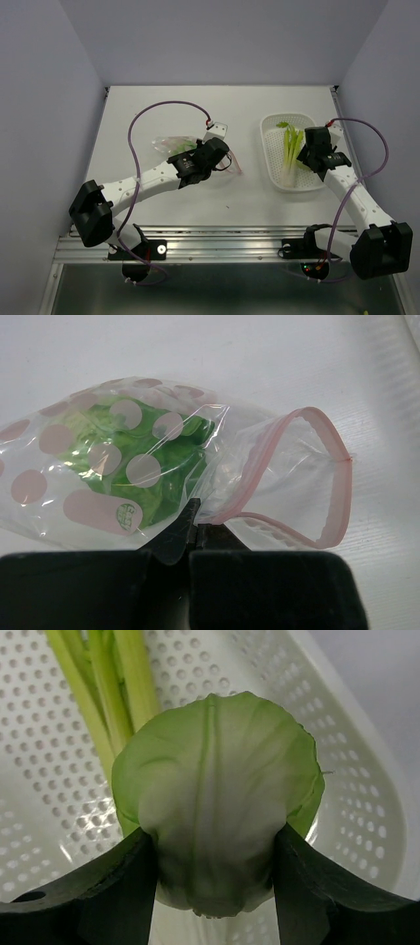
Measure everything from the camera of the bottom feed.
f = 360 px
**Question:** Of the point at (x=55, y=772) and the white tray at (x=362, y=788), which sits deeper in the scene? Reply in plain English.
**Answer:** Of the point at (x=55, y=772) and the white tray at (x=362, y=788), the one farther from the camera is the point at (x=55, y=772).

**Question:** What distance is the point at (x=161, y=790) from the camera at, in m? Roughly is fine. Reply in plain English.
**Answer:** Measured from the camera, the point at (x=161, y=790) is 0.12m away.

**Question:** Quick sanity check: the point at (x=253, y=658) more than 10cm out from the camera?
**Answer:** yes

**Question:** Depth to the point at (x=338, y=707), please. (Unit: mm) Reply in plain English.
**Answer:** The depth of the point at (x=338, y=707) is 178mm.

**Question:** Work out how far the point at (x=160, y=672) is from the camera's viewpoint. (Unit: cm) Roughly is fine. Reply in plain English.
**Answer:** Seen from the camera, the point at (x=160, y=672) lies at a depth of 25cm.

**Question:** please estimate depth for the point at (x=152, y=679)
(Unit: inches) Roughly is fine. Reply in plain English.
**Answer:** The camera sees the point at (x=152, y=679) at a depth of 10in.

